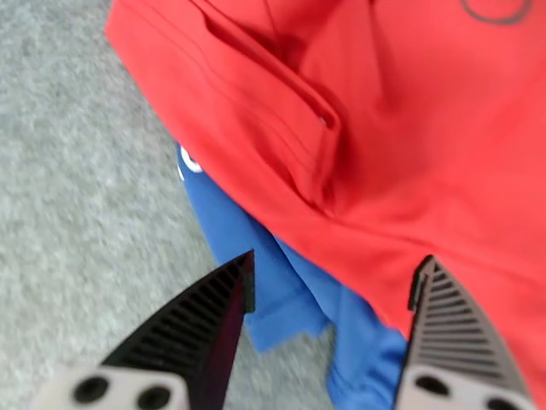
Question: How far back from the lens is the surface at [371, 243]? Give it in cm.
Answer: It's about 16.4 centimeters away.

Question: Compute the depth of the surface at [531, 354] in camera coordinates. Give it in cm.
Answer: It's about 17.5 centimeters away.

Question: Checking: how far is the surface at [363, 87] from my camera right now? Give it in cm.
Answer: It's about 16.6 centimeters away.

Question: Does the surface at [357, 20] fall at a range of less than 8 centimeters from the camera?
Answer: nope

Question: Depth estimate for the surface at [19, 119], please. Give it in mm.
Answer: Somewhere near 165 millimeters.

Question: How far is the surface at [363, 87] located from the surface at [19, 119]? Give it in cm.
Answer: Roughly 14.7 centimeters.

